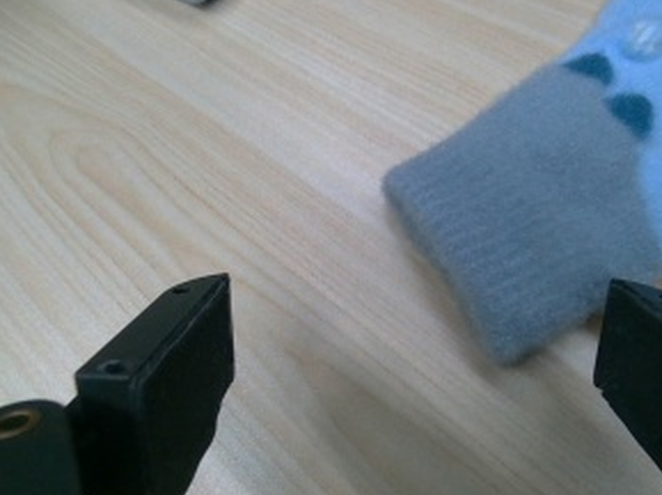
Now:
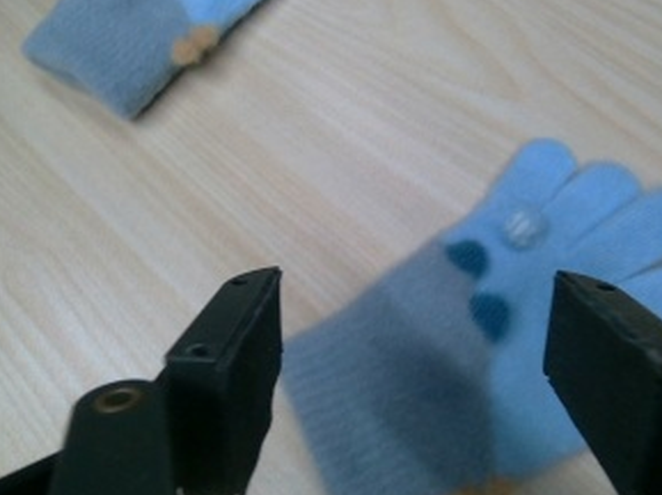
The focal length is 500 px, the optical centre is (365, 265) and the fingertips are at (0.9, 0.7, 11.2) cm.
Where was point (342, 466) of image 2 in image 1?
[490, 269]
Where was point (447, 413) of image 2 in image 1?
[601, 210]
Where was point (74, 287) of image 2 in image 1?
[154, 161]
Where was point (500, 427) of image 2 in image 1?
out of view
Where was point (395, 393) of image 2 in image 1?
[536, 193]
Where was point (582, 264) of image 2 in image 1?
out of view
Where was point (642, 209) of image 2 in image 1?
out of view
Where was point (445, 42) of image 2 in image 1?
out of view
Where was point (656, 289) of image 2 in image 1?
out of view
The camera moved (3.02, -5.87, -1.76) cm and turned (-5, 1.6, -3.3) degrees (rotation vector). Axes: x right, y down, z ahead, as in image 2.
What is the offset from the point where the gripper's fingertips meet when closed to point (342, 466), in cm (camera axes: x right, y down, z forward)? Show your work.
In image 1: (490, 269)
Lens distortion: small
With the camera's turn undone = (490, 269) rotated by (5, -1.6, 3.3) degrees = (476, 232)
Disparity in y = 232 - 466 = -234 px
Pixels from centre = 232 - 265 = -33 px
Depth = (focal length * move down - pixels from centre * move ahead) / disparity = (500 * (-5.87) - (-33) * (-1.76)) / (-234) = (-2935 - 58.08) / (-234) = -2993.08 / (-234) = 12.8 cm
Right of the camera = (x - centre x) * depth / focal length = (342 - 365) * 12.8 / 500 = -0.6 cm
Down from the camera = (y - centre y) * depth / focal length = (466 - 265) * 12.8 / 500 = 5.1 cm
Offset = (right, down, depth) - fingertips = (-0.6, 5.1, 12.8) - (0.9, 0.7, 11.2) = (-1.5, 4.4, 1.6) cm
Between the fingers? no
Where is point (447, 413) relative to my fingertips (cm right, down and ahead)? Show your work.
In image 1: (601, 210)
Lens distortion: small
With the camera's turn undone = (601, 210) rotated by (5, -1.6, 3.3) degrees = (591, 180)
Disparity in y = 180 - 413 = -233 px
Pixels from centre = 180 - 265 = -85 px
Depth = (focal length * move down - pixels from centre * move ahead) / disparity = (500 * (-5.87) - (-85) * (-1.76)) / (-233) = (-2935 - 149.6) / (-233) = -3084.6 / (-233) = 13.2 cm
Right of the camera = (x - centre x) * depth / focal length = (447 - 365) * 13.2 / 500 = 2.2 cm
Down from the camera = (y - centre y) * depth / focal length = (413 - 265) * 13.2 / 500 = 3.9 cm
Offset = (right, down, depth) - fingertips = (2.2, 3.9, 13.2) - (0.9, 0.7, 11.2) = (1.3, 3.2, 2.0) cm
Between the fingers? no
